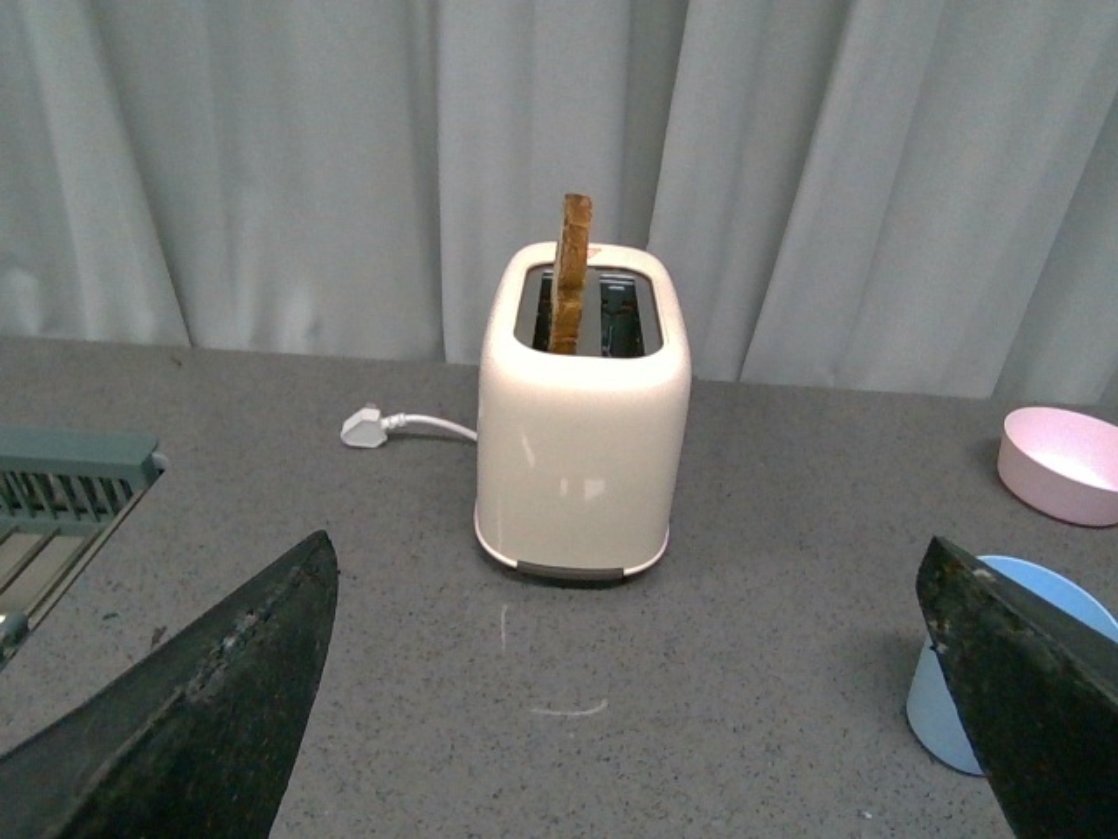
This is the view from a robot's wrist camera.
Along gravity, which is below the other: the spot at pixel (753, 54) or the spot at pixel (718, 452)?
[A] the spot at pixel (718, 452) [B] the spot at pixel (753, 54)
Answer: [A]
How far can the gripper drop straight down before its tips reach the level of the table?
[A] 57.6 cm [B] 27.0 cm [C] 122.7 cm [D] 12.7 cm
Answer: [B]
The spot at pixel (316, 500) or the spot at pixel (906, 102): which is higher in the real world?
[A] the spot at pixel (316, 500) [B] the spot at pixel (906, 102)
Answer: [B]
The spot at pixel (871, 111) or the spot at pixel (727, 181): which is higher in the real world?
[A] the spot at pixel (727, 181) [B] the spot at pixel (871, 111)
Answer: [B]
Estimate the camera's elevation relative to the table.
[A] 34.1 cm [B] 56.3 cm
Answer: [A]
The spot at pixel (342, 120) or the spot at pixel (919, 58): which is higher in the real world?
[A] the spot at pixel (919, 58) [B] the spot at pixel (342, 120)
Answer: [A]
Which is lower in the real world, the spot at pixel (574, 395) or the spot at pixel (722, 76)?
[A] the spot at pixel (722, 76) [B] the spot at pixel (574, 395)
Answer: [B]
